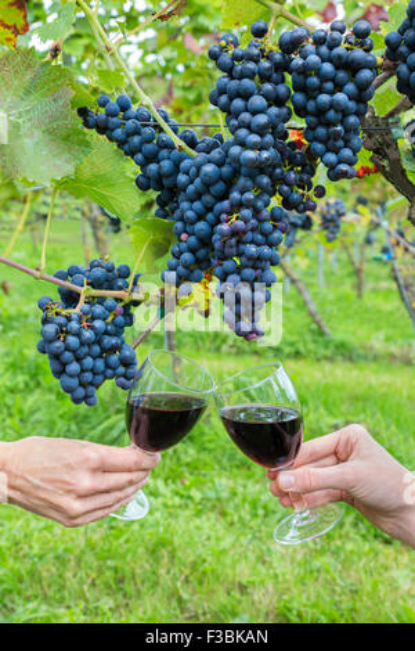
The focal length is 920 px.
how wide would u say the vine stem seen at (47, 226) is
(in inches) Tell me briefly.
I'd put it at 0.1 inches.
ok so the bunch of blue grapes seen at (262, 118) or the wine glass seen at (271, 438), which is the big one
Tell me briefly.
Looks like the wine glass.
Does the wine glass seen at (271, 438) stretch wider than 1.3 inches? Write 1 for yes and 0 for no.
1
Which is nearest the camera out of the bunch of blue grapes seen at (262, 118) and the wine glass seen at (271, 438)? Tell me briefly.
The nearer one is the bunch of blue grapes.
